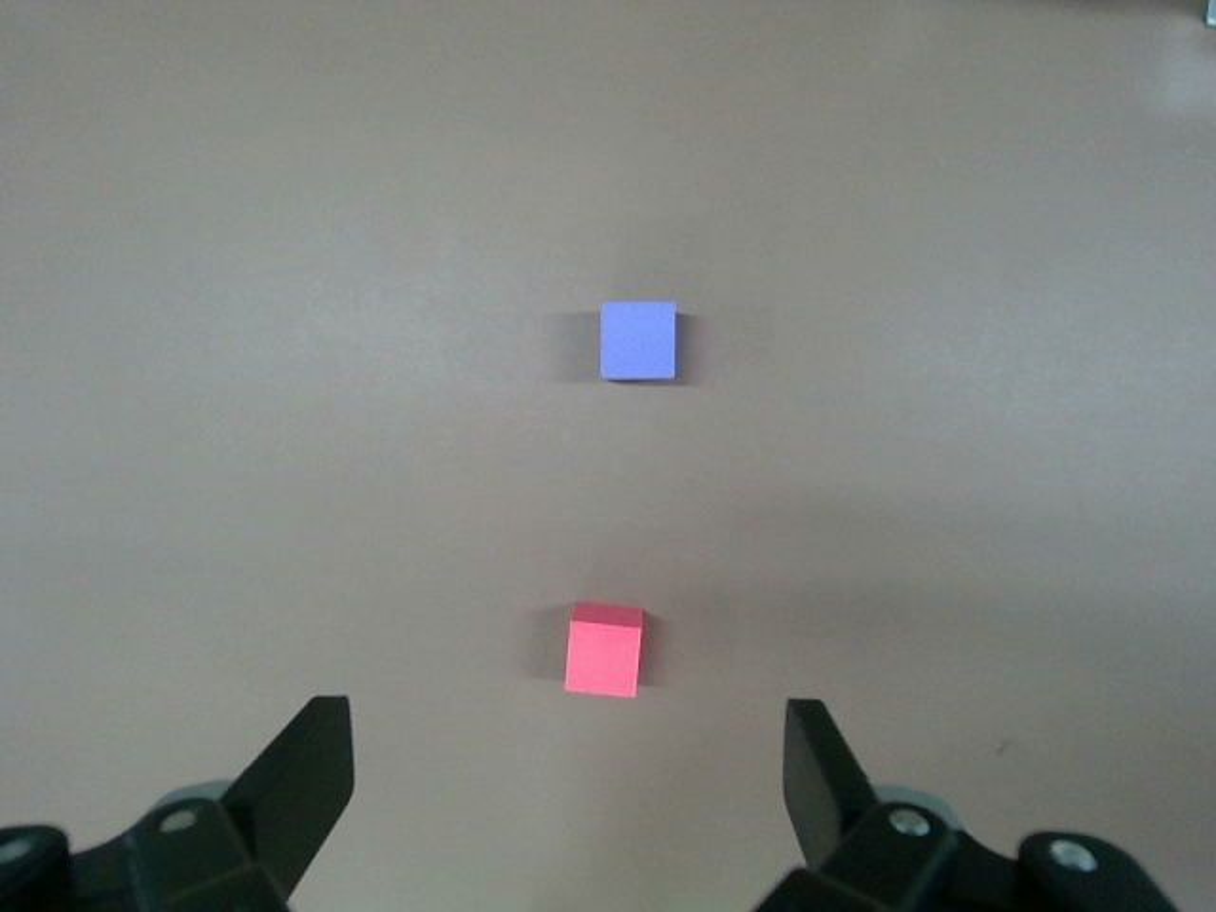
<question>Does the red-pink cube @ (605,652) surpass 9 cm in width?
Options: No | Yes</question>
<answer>No</answer>
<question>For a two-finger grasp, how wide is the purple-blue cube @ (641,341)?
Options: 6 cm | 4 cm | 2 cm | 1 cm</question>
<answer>6 cm</answer>
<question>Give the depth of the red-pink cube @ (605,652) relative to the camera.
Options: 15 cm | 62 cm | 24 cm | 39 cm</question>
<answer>62 cm</answer>
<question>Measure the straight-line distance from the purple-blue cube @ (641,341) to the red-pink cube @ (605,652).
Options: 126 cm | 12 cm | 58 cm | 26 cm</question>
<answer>26 cm</answer>
